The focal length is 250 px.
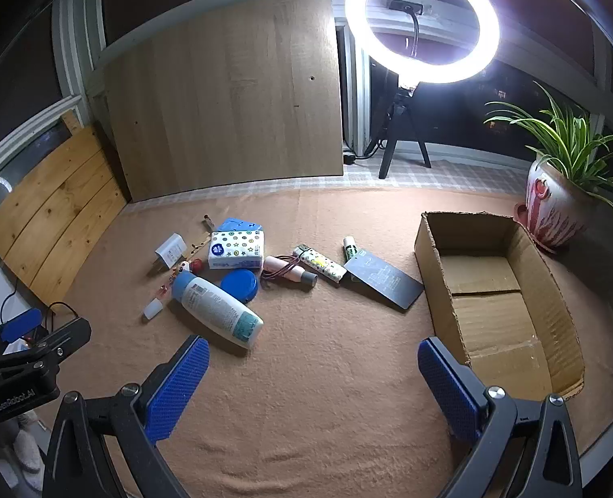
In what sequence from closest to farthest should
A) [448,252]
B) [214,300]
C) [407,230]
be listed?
1. [214,300]
2. [448,252]
3. [407,230]

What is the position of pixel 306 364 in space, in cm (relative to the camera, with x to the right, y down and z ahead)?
(0.0, 11.9, 23.9)

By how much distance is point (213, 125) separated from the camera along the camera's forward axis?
1.484ft

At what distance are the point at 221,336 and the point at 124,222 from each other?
450 mm

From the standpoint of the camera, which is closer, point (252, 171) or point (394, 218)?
point (394, 218)

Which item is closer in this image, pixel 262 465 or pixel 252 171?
pixel 262 465

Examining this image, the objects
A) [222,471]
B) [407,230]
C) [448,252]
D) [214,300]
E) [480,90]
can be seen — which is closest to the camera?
[222,471]

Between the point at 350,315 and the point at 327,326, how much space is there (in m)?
0.03

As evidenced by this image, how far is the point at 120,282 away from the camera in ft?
1.16

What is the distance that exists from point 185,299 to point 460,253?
1.251 feet

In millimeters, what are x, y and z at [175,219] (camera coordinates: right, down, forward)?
(-268, -64, 457)

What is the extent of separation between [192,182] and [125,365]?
42.4 centimetres

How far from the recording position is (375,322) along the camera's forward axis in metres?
0.27

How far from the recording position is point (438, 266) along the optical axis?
234mm

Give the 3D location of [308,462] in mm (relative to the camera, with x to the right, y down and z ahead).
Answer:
(0, 193, 165)

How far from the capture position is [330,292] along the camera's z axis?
0.987 ft

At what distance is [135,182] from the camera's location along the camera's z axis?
0.53 meters

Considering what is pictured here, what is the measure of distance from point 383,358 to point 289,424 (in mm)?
118

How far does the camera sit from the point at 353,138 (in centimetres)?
55.1

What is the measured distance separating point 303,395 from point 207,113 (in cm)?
52.6

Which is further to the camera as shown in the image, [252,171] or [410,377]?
[252,171]

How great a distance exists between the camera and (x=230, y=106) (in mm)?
430

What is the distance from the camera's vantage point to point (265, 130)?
459 mm
